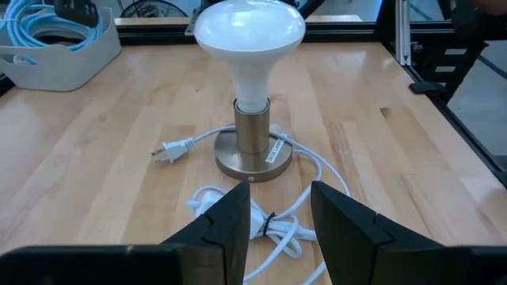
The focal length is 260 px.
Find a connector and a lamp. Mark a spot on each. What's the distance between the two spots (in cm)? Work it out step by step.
Connector: pixel (175, 149), depth ≈ 31.8 cm
Lamp: pixel (249, 31), depth ≈ 20.0 cm
Difference in the image plane ≈ 13.3 cm
Depth difference = 31.8 − 20.0 = 11.8 cm
Total distance = √(difference in the image plane² + depth difference²) = √(13.3² + 11.8²) = 17.8 cm
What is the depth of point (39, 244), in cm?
25.1
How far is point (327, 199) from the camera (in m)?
0.09
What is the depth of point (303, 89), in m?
0.44
